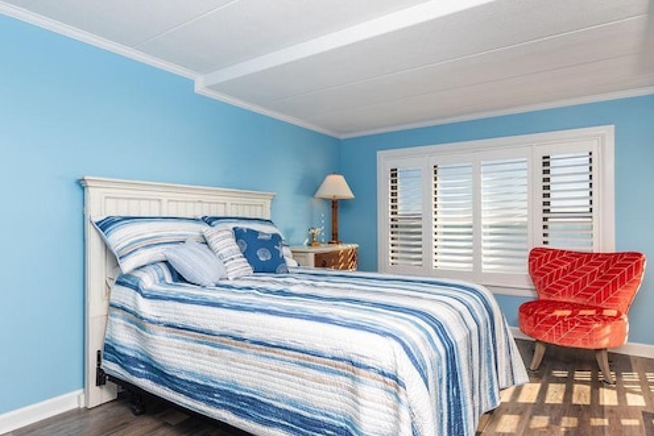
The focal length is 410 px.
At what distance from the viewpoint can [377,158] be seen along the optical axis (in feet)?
16.2

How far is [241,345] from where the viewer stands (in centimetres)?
179

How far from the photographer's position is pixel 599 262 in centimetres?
326

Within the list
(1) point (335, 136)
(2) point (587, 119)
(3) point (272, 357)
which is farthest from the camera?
(1) point (335, 136)

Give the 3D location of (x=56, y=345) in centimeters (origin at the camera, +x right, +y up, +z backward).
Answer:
(-165, -78, -246)

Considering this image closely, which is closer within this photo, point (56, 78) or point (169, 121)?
point (56, 78)

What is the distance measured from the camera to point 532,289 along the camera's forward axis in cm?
391

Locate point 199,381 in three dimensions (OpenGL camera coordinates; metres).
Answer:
(-0.61, -0.78, -1.93)

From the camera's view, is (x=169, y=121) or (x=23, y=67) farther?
(x=169, y=121)

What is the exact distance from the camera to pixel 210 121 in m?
3.52

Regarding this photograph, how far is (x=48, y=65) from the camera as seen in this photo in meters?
2.48

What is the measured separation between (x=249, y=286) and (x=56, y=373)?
1322mm

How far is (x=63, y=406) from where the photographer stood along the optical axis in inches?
97.2

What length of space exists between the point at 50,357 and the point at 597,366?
3849 mm

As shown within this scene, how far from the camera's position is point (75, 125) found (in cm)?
260

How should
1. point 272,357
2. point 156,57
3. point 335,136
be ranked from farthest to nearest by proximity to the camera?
point 335,136, point 156,57, point 272,357

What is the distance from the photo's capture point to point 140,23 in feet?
8.21

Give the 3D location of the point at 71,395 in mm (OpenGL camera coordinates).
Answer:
(-1583, -1105, -2505)

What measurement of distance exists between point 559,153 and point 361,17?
244cm

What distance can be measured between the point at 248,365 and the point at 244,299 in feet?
1.08

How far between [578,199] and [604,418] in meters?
2.05

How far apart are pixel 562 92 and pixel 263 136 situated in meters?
2.72

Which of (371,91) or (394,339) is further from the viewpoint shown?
(371,91)
